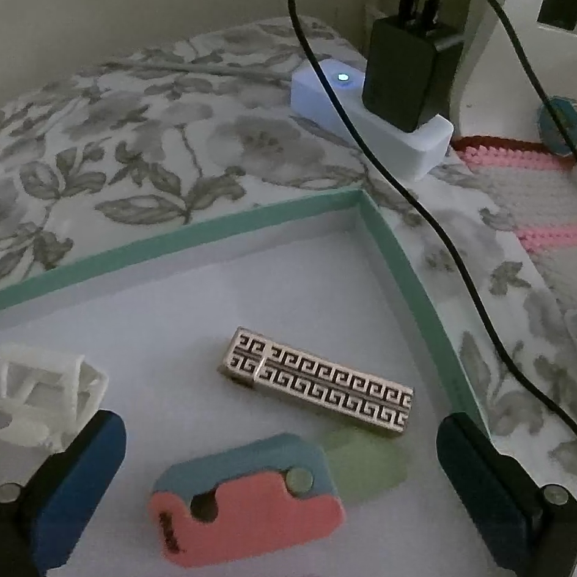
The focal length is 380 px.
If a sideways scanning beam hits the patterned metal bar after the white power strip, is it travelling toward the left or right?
Left
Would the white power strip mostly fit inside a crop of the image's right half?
Yes
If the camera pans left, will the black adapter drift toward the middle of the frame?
No
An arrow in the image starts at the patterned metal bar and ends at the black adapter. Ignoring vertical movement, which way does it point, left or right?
Right
